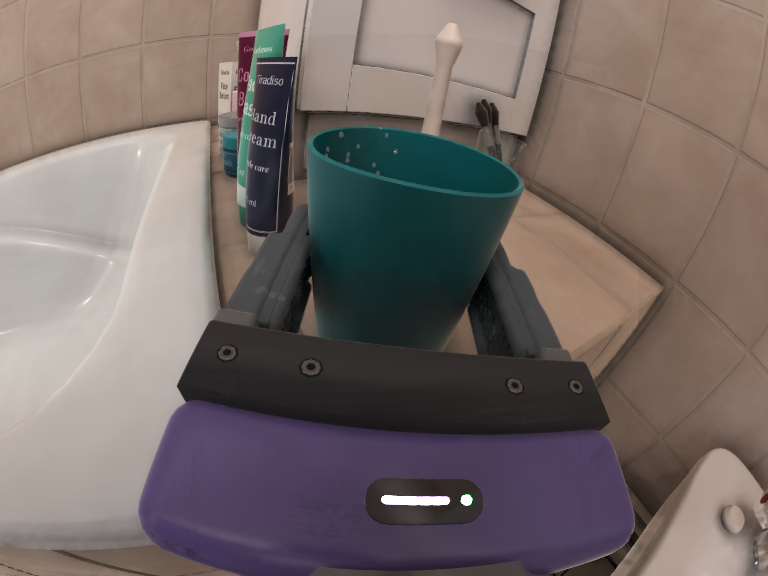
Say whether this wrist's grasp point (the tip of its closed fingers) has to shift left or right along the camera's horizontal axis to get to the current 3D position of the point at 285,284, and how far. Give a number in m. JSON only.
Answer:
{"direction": "left", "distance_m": 0.035}

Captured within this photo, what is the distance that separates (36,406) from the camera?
357mm

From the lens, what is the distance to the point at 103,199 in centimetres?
51.6

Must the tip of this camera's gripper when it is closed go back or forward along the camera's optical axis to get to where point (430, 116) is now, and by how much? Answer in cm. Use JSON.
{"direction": "forward", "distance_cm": 12.8}

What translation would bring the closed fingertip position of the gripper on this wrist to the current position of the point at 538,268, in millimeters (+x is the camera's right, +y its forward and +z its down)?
(148, 146, 2)

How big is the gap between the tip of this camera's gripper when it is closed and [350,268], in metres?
0.053

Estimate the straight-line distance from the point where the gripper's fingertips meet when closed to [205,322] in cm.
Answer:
11.1

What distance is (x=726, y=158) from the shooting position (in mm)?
213

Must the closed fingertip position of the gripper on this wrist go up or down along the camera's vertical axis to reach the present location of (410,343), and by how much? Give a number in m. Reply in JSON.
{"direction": "down", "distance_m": 0.043}

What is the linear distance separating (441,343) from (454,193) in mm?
73

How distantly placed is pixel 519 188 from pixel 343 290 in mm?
69

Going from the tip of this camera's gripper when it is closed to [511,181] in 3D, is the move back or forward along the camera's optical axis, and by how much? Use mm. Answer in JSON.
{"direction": "back", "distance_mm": 38}

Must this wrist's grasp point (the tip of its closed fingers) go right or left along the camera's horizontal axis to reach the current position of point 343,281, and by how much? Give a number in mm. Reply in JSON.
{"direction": "left", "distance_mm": 19}

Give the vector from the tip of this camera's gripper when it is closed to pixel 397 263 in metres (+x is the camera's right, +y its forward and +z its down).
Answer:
(-0.001, -0.056, 0.014)

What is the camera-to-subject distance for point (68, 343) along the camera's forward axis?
49.2 cm

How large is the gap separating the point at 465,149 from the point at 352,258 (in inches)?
3.15

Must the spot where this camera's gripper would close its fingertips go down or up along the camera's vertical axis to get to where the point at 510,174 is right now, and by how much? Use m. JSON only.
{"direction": "up", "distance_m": 0.023}

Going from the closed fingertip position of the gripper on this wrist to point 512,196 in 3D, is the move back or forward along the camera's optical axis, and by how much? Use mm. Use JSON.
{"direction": "back", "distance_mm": 62}

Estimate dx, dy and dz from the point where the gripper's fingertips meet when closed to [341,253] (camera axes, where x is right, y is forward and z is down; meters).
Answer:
(-0.019, -0.050, 0.010)

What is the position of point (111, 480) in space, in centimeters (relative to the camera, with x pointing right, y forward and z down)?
(-11.0, 8.1, 7.7)
